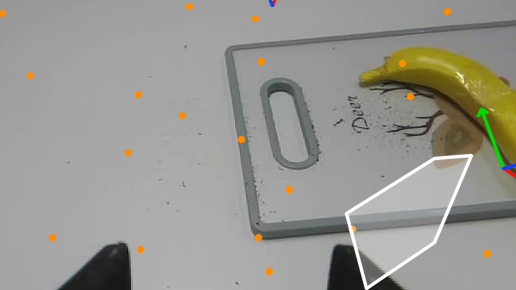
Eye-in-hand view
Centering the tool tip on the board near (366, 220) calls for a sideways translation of 10.9 cm to the right.
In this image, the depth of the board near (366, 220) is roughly 37.7 cm.
